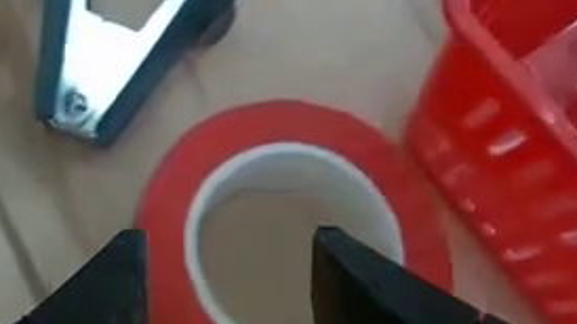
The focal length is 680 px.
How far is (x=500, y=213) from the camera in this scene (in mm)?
154

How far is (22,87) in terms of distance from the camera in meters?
0.152

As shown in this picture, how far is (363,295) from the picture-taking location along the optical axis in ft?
0.282

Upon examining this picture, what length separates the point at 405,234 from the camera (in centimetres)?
14.2

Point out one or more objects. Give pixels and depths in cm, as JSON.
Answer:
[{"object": "staple remover", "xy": [110, 26], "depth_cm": 14.6}, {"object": "red tape roll", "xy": [279, 249], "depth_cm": 15.7}]

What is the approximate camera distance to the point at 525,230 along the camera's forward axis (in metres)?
0.151

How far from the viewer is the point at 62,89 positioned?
14.1cm

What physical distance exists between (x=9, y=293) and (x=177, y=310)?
4.0cm

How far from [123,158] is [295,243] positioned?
0.044m

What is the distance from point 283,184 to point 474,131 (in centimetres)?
4.0

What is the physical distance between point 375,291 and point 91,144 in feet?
0.296

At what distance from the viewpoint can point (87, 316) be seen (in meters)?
0.072

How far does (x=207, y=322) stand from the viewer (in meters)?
0.125

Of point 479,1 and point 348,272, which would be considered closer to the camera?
point 348,272

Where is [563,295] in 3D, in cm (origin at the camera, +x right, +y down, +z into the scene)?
(5.7, 2.8, 15.5)

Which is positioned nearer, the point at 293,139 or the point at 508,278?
the point at 293,139

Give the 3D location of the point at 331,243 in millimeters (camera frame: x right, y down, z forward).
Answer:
(6, 12, 101)

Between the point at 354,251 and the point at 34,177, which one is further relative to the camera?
the point at 34,177
